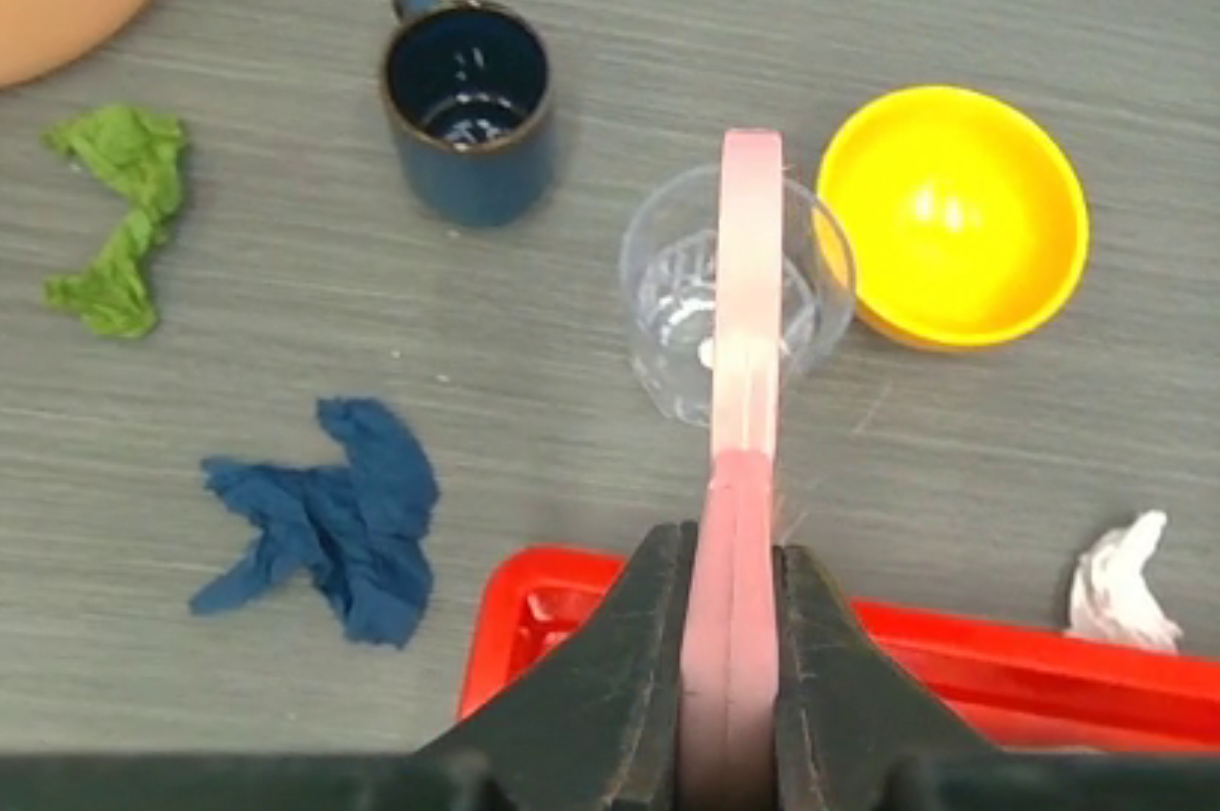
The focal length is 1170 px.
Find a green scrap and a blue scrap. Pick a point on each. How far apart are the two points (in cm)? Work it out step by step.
Green scrap: pixel (129, 147), depth ≈ 46.4 cm
Blue scrap: pixel (347, 523), depth ≈ 43.8 cm
Difference across the image ≈ 17.7 cm
Depth difference = 46.4 − 43.8 = 2.6 cm
Straight-line distance = √(difference across the image² + depth difference²) = √(17.7² + 2.6²) = 17.9 cm
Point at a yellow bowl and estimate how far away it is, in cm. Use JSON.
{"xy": [958, 201], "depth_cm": 50.5}
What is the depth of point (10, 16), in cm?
43.5
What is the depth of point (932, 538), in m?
0.483
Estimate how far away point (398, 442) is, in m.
0.453
